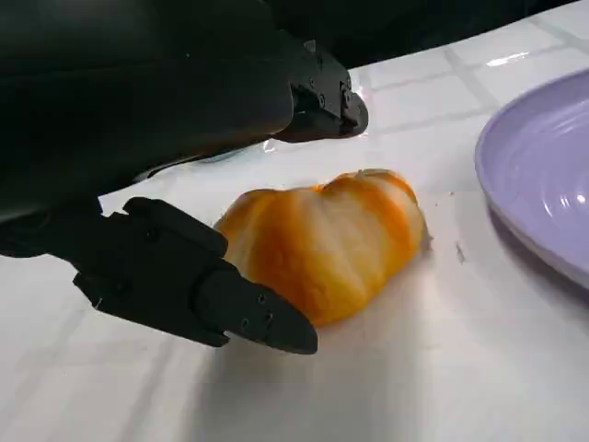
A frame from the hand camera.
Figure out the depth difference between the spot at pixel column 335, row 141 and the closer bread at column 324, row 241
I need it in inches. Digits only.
5.9
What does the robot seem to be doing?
Picking up an item from the table
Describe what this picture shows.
A black gripper reaches toward an orange and cream bread roll on a white surface with a grid pattern, with part of a purple plate at the right.
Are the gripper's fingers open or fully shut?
Open
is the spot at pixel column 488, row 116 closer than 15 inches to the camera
yes
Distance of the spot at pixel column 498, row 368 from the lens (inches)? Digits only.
4.9
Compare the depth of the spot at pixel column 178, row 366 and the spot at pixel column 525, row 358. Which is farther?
spot at pixel column 178, row 366
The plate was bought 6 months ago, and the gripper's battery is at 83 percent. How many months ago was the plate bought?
The plate was bought 6 months ago.
